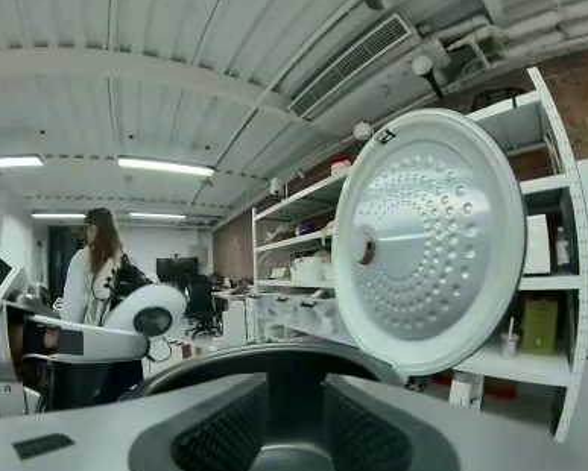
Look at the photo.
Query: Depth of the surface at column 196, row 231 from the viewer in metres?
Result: roughly 5.84 metres
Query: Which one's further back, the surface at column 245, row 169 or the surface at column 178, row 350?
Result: the surface at column 245, row 169
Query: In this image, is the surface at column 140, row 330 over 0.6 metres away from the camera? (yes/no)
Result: yes
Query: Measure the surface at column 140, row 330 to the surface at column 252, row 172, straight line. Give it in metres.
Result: roughly 3.37 metres
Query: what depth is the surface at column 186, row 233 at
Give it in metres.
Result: roughly 5.68 metres
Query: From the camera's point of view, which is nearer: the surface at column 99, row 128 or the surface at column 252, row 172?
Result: the surface at column 99, row 128
